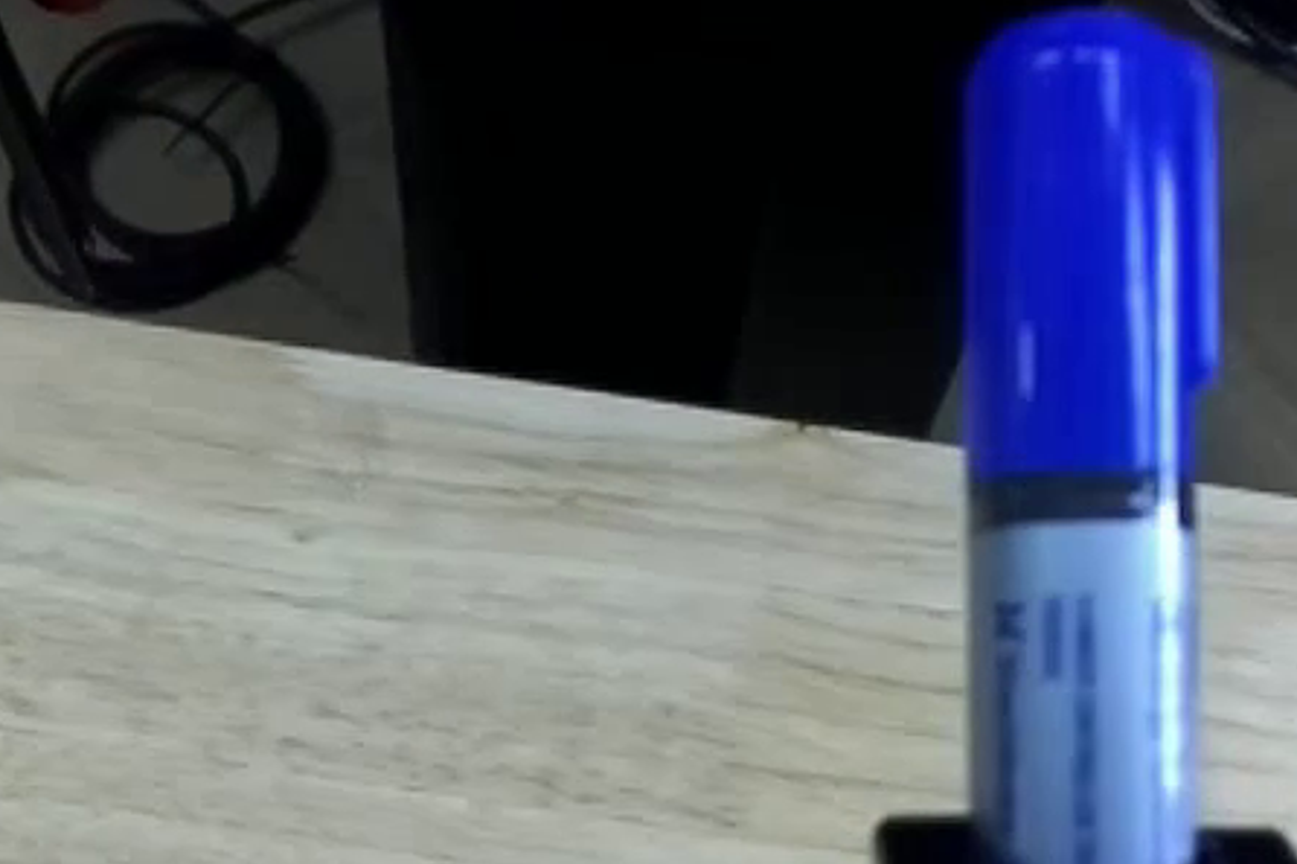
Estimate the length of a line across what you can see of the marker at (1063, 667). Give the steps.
Physical size: about 1.7 cm
Endpoints: (969, 667), (1193, 667)
Size in the image = 1193 - 969 = 224 px
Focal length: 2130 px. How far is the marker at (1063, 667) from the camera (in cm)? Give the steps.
Depth = focal length * physical size / size in the image = 2130 * 1.7 / 224 = 16.2 cm
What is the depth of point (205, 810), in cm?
38.9
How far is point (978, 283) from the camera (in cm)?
16.8
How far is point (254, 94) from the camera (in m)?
1.210
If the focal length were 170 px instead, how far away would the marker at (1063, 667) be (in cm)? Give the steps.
Depth = focal length * physical size / size in the image = 170 * 1.7 / 224 = 1.3 cm
